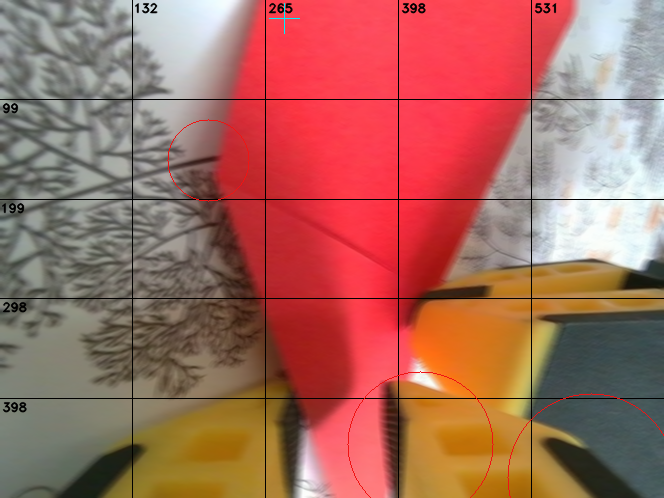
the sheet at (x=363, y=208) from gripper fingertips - 4.5cm
